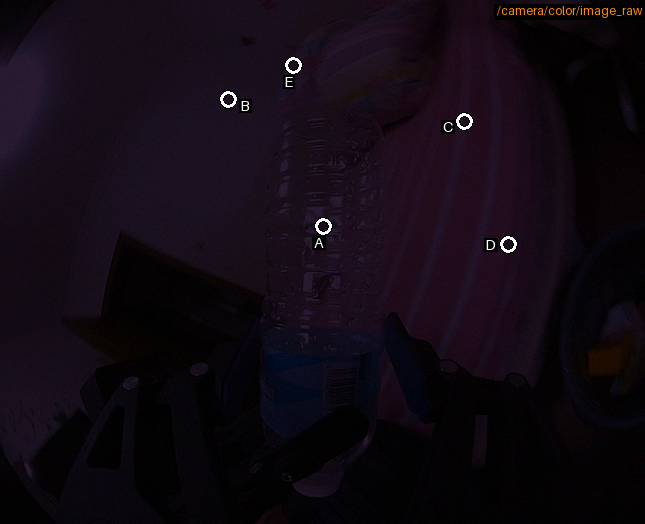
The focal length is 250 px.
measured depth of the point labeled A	0.092 meters
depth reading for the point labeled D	0.278 meters
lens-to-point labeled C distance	0.348 meters
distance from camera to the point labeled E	0.674 meters
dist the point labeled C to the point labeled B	2.302 meters
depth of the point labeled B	1.890 meters
